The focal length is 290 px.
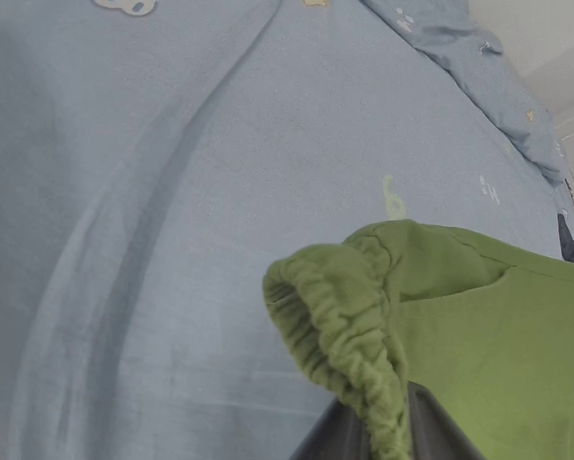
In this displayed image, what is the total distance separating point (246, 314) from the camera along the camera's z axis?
12.5 cm

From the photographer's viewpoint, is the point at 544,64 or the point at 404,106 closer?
the point at 404,106

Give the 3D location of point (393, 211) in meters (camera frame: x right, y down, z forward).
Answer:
(0.073, -0.013, 0.193)

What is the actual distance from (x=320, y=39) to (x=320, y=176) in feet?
0.488

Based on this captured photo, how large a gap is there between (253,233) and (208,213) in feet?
0.074

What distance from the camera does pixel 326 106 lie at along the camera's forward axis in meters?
0.200

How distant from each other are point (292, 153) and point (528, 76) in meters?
1.778

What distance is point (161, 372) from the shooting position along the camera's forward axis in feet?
0.334

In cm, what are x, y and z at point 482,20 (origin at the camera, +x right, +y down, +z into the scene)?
(85.4, -104.5, 98.2)

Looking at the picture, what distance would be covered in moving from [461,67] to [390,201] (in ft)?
1.210

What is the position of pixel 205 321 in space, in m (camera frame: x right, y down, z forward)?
(-0.034, 0.036, 0.116)

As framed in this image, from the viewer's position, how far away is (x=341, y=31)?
0.258 meters

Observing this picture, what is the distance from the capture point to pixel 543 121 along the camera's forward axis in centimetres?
48.4

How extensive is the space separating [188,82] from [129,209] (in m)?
0.079

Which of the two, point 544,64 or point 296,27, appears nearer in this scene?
point 296,27

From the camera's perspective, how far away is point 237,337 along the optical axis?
119 mm

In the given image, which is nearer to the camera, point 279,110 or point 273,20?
point 279,110

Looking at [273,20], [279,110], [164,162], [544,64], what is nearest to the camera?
[164,162]

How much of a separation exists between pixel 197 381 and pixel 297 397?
43 mm

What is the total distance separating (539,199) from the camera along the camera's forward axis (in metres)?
0.427

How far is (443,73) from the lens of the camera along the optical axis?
0.374 meters

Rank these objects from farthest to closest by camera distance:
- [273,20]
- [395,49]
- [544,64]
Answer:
[544,64]
[395,49]
[273,20]

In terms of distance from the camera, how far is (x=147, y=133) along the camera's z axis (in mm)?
133
